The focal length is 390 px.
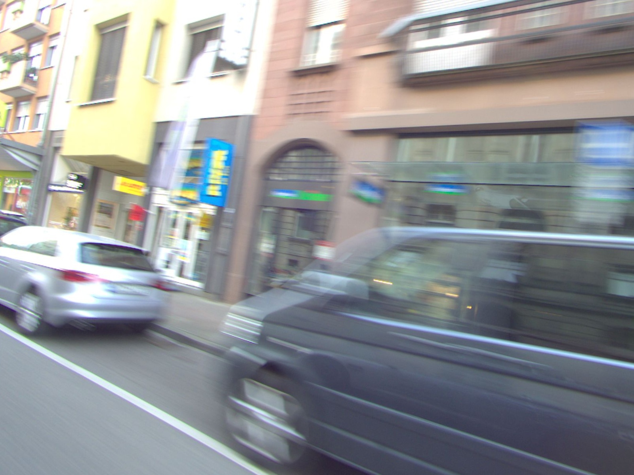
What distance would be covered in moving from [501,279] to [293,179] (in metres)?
7.79

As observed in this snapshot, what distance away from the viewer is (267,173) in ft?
33.4

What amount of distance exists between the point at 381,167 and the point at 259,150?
12.1 ft

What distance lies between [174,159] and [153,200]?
4919mm

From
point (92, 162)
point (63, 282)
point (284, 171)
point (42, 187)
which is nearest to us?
point (63, 282)

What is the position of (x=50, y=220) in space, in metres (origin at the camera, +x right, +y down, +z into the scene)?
(-11.08, -0.68, 16.92)

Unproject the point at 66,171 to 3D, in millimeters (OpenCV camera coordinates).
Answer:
(-10545, -2679, 17205)

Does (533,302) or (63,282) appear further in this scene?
(63,282)

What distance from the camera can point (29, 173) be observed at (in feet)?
58.4

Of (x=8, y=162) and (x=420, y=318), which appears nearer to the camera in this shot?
(x=420, y=318)

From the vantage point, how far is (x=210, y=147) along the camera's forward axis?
10.1 metres

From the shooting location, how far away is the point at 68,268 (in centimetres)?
526

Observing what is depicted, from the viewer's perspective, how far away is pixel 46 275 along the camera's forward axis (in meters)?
5.34

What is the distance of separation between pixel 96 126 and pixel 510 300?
13.9m

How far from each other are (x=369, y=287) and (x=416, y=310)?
1.57 m

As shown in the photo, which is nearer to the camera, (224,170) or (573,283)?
(573,283)

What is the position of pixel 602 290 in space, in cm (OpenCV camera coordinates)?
(150, 27, 197)

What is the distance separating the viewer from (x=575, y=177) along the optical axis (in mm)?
5609

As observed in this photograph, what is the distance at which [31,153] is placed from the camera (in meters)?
16.7

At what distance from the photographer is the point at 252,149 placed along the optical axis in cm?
1027

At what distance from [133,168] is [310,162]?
680 cm

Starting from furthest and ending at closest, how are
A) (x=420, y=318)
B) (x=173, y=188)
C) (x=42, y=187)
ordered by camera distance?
(x=42, y=187) > (x=173, y=188) > (x=420, y=318)

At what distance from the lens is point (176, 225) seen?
13.8 meters
